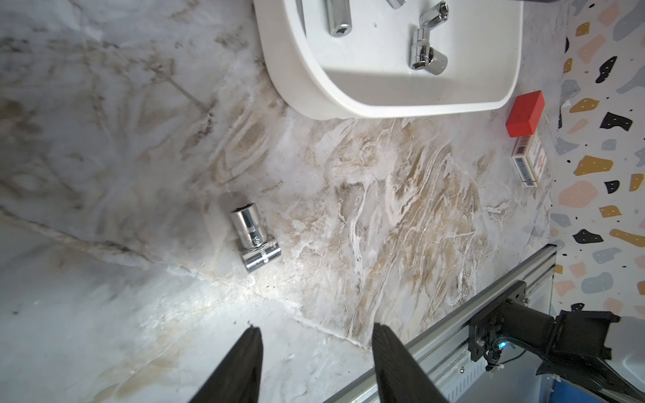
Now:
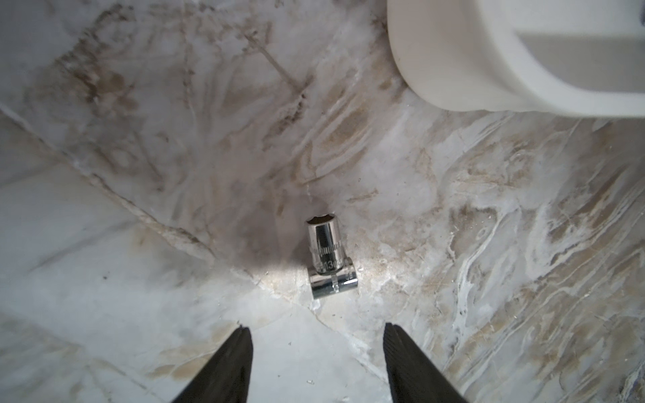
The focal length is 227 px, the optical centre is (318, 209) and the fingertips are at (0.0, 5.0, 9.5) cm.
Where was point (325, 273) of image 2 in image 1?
[254, 249]
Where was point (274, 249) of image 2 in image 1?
[207, 242]
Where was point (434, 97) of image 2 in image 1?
[306, 111]
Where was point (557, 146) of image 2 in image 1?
[386, 138]
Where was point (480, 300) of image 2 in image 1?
[367, 247]
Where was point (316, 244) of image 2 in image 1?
[243, 226]
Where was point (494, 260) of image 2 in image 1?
[369, 217]
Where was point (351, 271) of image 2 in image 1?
[274, 243]
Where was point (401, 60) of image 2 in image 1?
[279, 87]
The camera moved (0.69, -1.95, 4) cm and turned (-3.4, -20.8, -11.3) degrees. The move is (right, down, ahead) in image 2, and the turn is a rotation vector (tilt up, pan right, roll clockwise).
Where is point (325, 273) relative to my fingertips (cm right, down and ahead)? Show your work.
Match in image 1: (254, 249)
Lens distortion: small
With the camera's turn undone = (254, 249) rotated by (3.4, 20.8, 11.3) degrees = (333, 229)
Parallax in y = 229 − 273 = -44 px
Pixels from centre = 229 − 209 = 20 px
Depth = (focal length × move down − pixels from centre × move ahead) ÷ parallax = (227 × (-1.95) − 20 × 4) ÷ (-44) = (-442.65 − 80) ÷ (-44) = -522.65 ÷ (-44) = 11.9 cm
Right of the camera ≈ 0.3 cm
Down from the camera ≈ 3.1 cm
Offset = (right, down, depth) − fingertips = (0.3, 3.1, 11.9) − (0.0, 5.0, 9.5) = (0.3, -1.9, 2.4) cm
Between the fingers? no
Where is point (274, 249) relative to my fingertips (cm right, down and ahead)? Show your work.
Match in image 1: (207, 242)
Lens distortion: small
With the camera's turn undone = (207, 242) rotated by (3.4, 20.8, 11.3) degrees = (294, 213)
Parallax in y = 213 − 249 = -36 px
Pixels from centre = 213 − 209 = 4 px
Depth = (focal length × move down − pixels from centre × move ahead) ÷ parallax = (227 × (-1.95) − 4 × 4) ÷ (-36) = (-442.65 − 16) ÷ (-36) = -458.65 ÷ (-36) = 12.7 cm
Right of the camera ≈ -2.5 cm
Down from the camera ≈ 2.1 cm
Offset = (right, down, depth) − fingertips = (-2.5, 2.1, 12.7) − (0.0, 5.0, 9.5) = (-2.5, -2.9, 3.2) cm
Between the fingers? no
